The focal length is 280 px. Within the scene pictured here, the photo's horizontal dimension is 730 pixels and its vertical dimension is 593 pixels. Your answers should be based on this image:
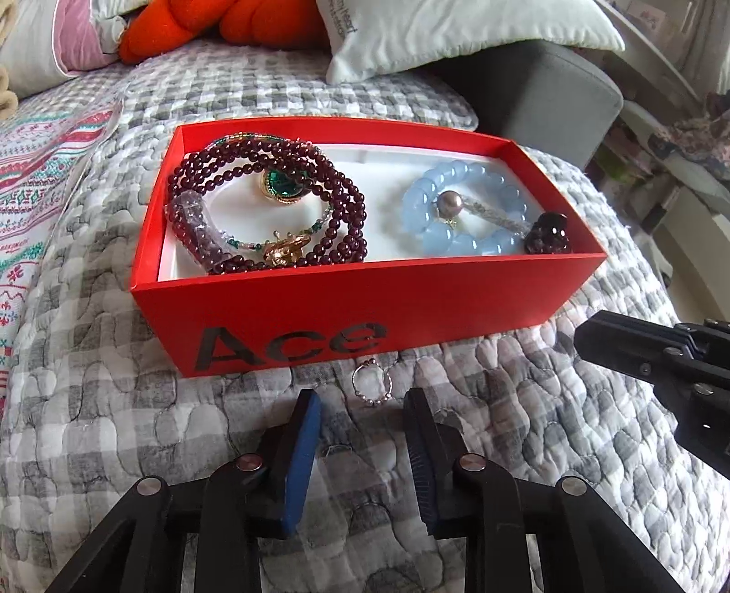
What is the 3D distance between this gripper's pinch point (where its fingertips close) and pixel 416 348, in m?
0.031

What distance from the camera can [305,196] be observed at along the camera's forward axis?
135mm

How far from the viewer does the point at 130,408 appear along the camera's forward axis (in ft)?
0.332

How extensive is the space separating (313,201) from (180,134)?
6.8 cm

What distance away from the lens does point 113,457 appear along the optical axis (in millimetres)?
88

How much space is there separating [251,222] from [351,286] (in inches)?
2.20

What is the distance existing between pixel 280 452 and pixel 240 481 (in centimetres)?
1.6

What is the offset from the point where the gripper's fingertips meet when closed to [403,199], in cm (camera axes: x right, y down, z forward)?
(1.6, -8.0, 0.7)

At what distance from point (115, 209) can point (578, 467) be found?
28.7 centimetres

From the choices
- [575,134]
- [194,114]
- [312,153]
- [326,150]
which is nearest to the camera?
[312,153]

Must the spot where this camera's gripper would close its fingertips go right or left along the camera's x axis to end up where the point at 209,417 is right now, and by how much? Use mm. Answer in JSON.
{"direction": "left", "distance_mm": 57}

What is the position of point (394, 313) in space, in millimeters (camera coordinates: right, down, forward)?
(10, 2, 112)

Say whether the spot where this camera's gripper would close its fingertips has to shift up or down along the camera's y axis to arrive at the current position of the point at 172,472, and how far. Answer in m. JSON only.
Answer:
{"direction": "down", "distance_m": 0.023}

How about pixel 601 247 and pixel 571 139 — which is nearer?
pixel 601 247

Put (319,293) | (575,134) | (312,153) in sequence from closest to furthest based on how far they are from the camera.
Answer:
1. (319,293)
2. (312,153)
3. (575,134)

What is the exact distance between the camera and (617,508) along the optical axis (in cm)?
10.9

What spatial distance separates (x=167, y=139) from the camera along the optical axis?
0.201 metres

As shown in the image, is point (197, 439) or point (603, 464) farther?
point (603, 464)

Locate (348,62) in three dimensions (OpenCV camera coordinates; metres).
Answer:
(-0.021, -0.285, 0.316)

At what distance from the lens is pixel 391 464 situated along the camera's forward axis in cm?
11.3

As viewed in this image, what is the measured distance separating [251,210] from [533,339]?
0.150 m

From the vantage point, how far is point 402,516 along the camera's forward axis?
0.102 m

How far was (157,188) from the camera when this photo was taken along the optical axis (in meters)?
0.092

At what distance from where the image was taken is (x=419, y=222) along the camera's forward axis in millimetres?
130

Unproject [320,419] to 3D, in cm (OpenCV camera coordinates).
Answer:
(-1.6, 4.1, 11.5)

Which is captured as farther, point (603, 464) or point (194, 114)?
point (194, 114)

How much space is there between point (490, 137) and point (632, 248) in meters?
0.217
